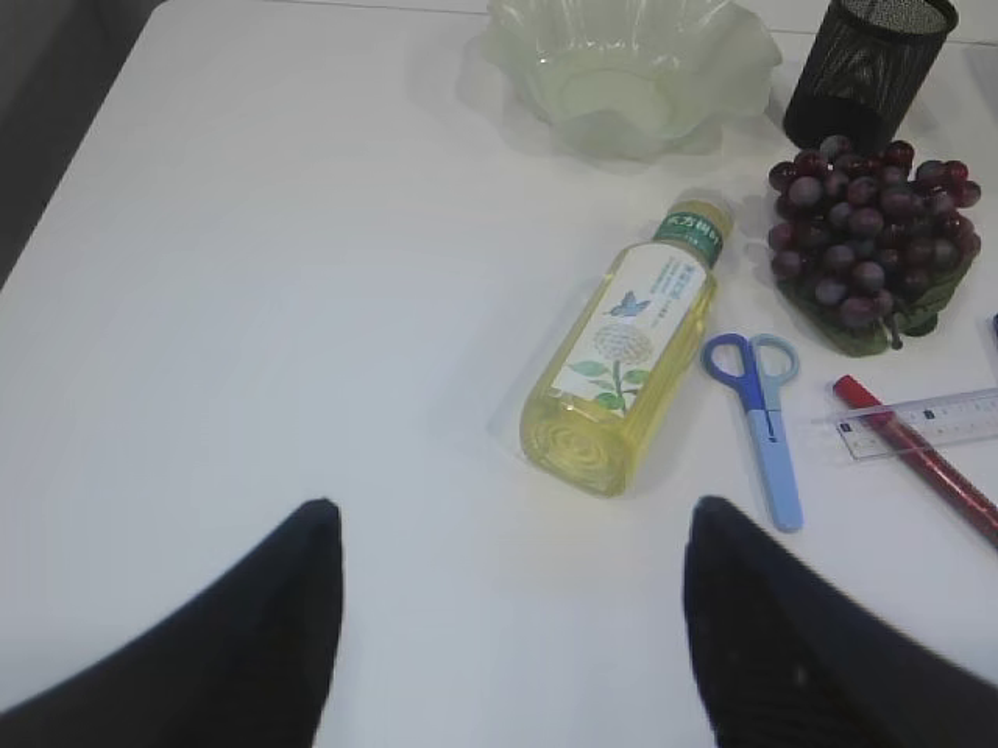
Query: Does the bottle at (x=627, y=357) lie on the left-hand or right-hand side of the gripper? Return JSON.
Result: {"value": "right"}
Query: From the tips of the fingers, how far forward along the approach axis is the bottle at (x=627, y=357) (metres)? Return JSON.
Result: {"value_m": 0.242}
